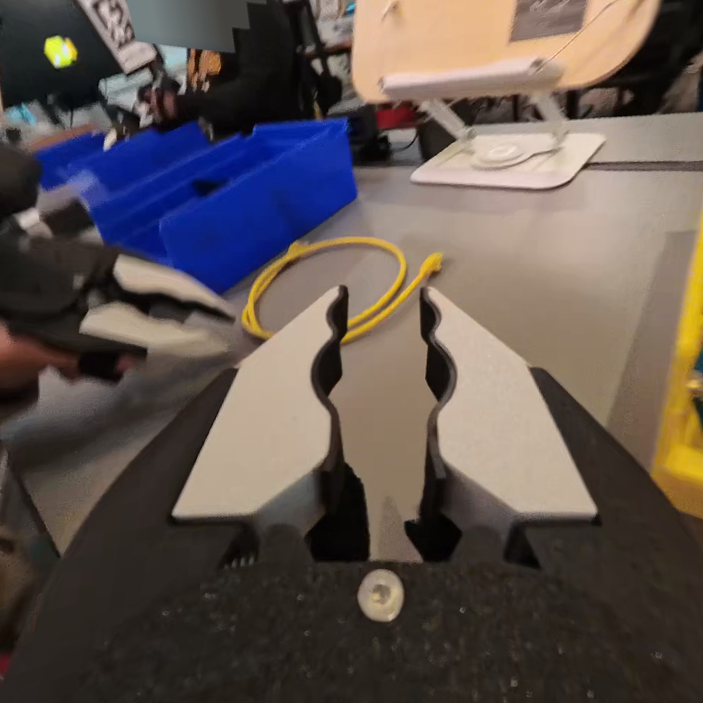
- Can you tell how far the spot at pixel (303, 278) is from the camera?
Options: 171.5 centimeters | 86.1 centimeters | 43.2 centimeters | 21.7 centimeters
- 43.2 centimeters
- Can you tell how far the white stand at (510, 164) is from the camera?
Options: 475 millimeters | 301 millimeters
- 475 millimeters
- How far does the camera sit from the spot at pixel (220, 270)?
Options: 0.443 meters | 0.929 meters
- 0.443 meters
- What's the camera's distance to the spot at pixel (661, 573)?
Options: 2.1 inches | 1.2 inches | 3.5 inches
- 2.1 inches
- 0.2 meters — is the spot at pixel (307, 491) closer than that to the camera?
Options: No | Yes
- Yes
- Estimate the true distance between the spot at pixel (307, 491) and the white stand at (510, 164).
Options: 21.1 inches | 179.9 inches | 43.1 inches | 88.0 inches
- 21.1 inches
